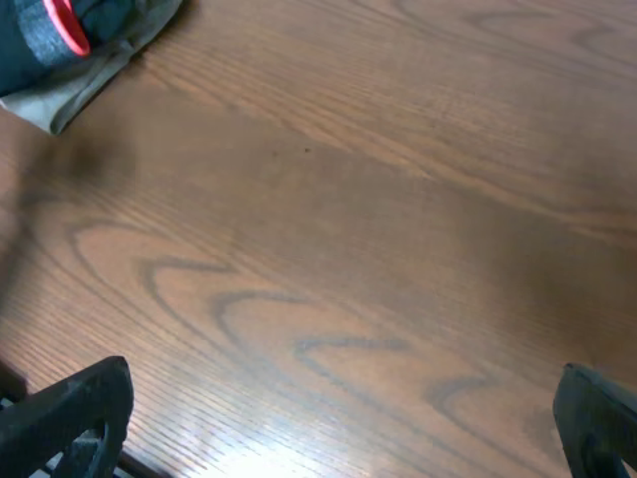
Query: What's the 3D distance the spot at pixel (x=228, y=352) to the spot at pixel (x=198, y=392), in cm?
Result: 4.7 centimeters
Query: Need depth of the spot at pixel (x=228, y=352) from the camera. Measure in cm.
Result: 43.8 centimeters
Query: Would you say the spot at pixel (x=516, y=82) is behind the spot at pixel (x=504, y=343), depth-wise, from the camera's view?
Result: yes
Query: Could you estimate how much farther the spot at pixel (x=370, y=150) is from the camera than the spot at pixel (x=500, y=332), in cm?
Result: 9.2 centimeters
